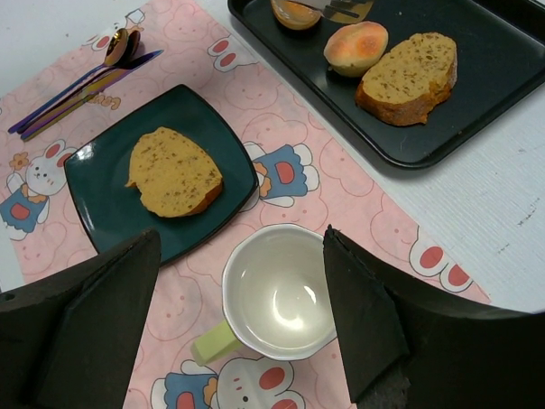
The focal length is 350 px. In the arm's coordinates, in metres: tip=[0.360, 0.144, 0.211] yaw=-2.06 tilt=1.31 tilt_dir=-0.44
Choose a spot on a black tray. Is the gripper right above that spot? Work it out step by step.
Black tray: at (495, 24)
Spot straight below the gripper: (282, 299)
Gap right in the image ≈ 0.245 m
Gap up in the image ≈ 0.290 m
Image right, in the arm's axes = (cos(yaw), sin(yaw)) = (cos(-2.06), sin(-2.06)) = (-0.470, -0.883)
Image up, in the arm's axes = (-sin(yaw), cos(yaw)) = (0.883, -0.470)
Move = gap right * image right + gap up * image up = 0.245 * (-0.470, -0.883) + 0.290 * (0.883, -0.470) = (0.141, -0.353) m
Target = tip + move = (0.360, 0.144) + (0.141, -0.353) = (0.501, -0.209) m
Length of the move = sqrt(0.141^2 + (-0.353)^2) = 0.380 m
Lined up (within 0.02 m)? 0.380 >= 0.02, so no
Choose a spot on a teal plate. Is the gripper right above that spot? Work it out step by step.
Teal plate: at (113, 212)
Spot straight below the gripper: (282, 299)
Gap right in the image ≈ -0.178 m
Gap up in the image ≈ 0.091 m
Image right, in the arm's axes = (cos(yaw), sin(yaw)) = (cos(-2.06), sin(-2.06)) = (-0.470, -0.883)
Image up, in the arm's axes = (-sin(yaw), cos(yaw)) = (0.883, -0.470)
Move = gap right * image right + gap up * image up = -0.178 * (-0.470, -0.883) + 0.091 * (0.883, -0.470) = (0.164, 0.114) m
Target = tip + move = (0.360, 0.144) + (0.164, 0.114) = (0.524, 0.258) m
Length of the move = sqrt(0.164^2 + 0.114^2) = 0.200 m
Lined up (within 0.02 m)? 0.200 >= 0.02, so no
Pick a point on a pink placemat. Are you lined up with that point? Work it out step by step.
Pink placemat: at (315, 188)
Spot straight below the gripper: (282, 299)
Gap right in the image ≈ 0.036 m
Gap up in the image ≈ 0.110 m
Image right, in the arm's axes = (cos(yaw), sin(yaw)) = (cos(-2.06), sin(-2.06)) = (-0.470, -0.883)
Image up, in the arm's axes = (-sin(yaw), cos(yaw)) = (0.883, -0.470)
Move = gap right * image right + gap up * image up = 0.036 * (-0.470, -0.883) + 0.110 * (0.883, -0.470) = (0.080, -0.083) m
Target = tip + move = (0.360, 0.144) + (0.080, -0.083) = (0.440, 0.061) m
Length of the move = sqrt(0.080^2 + (-0.083)^2) = 0.115 m
Lined up (within 0.02 m)? 0.115 >= 0.02, so no
